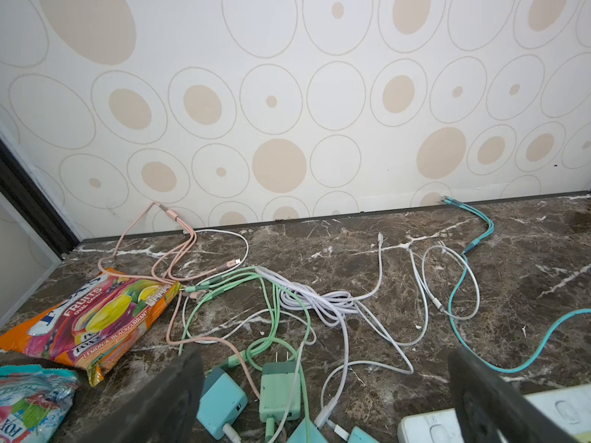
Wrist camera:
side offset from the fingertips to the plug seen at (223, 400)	Left: 9.9 cm
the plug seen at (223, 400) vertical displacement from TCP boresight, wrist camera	Down: 17.1 cm
